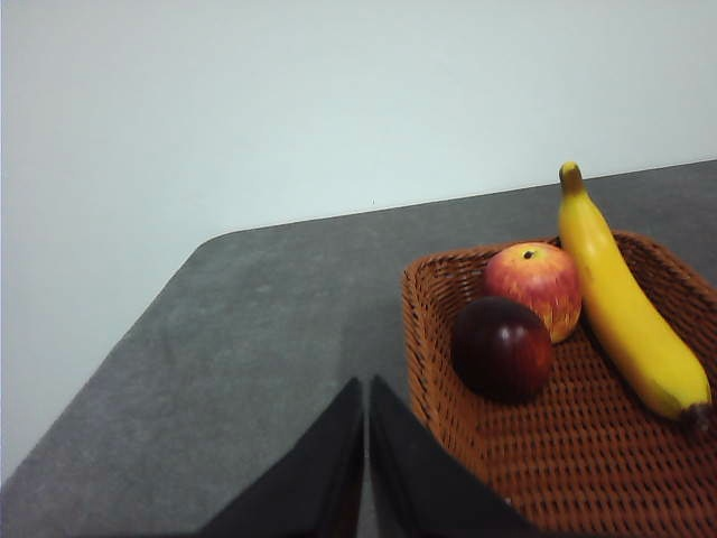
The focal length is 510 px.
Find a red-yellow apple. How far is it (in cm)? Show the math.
Position in the image: (531, 274)
Endpoints: (498, 252), (579, 311)
Size in the image = sqrt((579 - 498)^2 + (311 - 252)^2) = 100 px
True size ≈ 6.9 cm
Distance from the camera = focal length * true size / size in the image = 510 * 6.9 / 100 = 35.2 cm
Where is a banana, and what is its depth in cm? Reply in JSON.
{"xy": [658, 364], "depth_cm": 29.2}
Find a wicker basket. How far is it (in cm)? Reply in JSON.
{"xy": [580, 458], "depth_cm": 28.6}
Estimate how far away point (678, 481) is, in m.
0.263
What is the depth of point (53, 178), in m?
0.717
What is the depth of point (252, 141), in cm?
70.0
